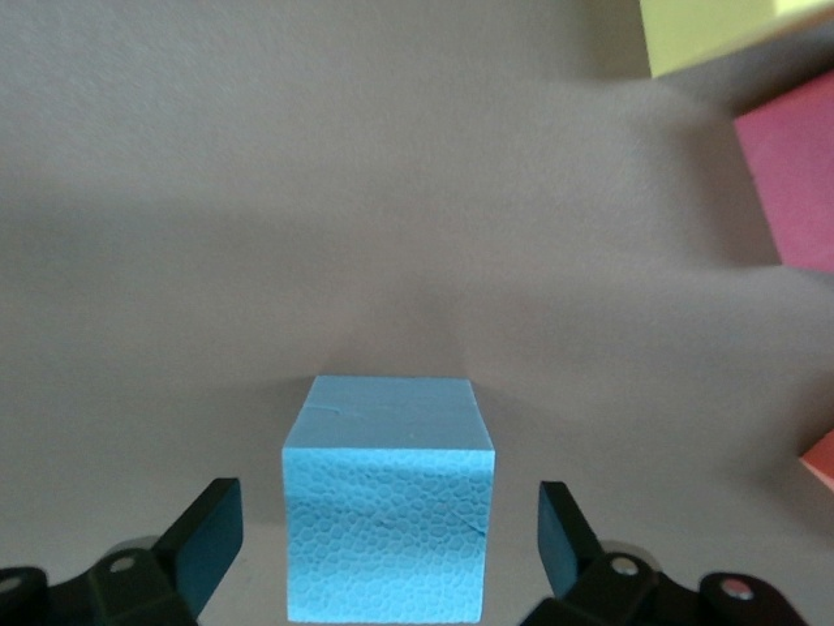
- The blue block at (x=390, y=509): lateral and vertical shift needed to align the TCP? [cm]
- Right by 0.2 cm, then up by 1.2 cm.
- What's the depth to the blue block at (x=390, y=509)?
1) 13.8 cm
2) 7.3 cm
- 1
